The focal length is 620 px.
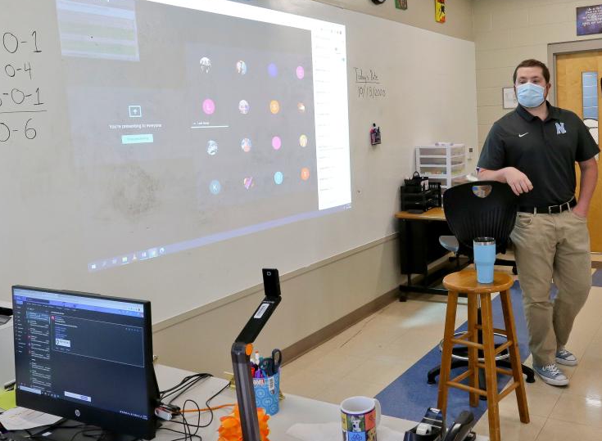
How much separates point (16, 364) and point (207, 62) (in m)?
1.95

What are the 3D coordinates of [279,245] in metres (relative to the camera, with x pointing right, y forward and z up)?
(-0.13, 3.83, -0.16)

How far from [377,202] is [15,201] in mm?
3083

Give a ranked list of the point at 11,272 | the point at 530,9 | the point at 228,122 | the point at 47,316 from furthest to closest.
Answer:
the point at 530,9 > the point at 228,122 > the point at 11,272 > the point at 47,316

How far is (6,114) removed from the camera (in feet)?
7.74

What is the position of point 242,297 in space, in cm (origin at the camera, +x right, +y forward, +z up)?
(-34, 353, -44)

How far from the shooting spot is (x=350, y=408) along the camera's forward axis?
1539 mm

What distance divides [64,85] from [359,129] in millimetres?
2506

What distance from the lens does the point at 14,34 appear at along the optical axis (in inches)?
93.8

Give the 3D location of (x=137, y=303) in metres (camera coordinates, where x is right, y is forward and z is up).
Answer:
(-0.40, 1.49, -0.20)

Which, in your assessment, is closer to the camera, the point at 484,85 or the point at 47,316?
the point at 47,316

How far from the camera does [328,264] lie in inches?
171

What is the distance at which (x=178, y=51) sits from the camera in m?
3.08

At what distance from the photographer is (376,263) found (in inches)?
196

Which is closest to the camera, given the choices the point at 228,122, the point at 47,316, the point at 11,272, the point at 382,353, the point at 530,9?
the point at 47,316

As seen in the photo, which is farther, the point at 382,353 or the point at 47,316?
the point at 382,353

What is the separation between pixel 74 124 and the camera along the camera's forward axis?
2604mm

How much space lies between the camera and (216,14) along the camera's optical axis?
3.28 metres

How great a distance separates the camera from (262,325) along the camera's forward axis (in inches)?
59.6

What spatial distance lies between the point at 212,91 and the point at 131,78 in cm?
53

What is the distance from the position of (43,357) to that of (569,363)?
10.0 feet

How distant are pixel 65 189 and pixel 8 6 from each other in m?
0.74

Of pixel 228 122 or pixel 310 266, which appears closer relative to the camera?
pixel 228 122
